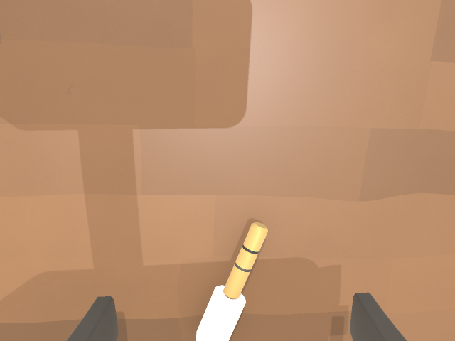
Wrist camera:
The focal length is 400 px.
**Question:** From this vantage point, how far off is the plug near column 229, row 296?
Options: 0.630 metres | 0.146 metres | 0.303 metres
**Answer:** 0.146 metres

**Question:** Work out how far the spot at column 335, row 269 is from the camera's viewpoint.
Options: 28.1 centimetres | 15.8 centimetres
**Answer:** 15.8 centimetres

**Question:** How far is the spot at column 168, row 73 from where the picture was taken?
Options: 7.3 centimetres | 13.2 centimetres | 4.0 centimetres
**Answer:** 13.2 centimetres

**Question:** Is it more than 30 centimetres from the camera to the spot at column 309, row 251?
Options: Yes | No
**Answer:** No

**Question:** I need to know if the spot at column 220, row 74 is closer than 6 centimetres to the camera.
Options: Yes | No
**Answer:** No

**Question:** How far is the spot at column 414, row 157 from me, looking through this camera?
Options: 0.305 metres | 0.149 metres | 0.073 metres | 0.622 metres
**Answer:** 0.149 metres

